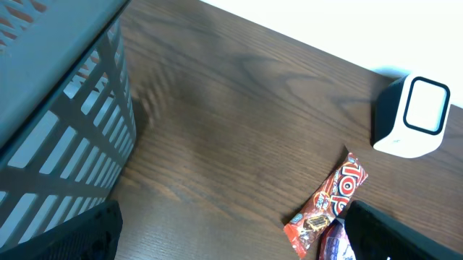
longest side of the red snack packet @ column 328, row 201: 16.2 centimeters
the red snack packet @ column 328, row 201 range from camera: 34.7 centimeters
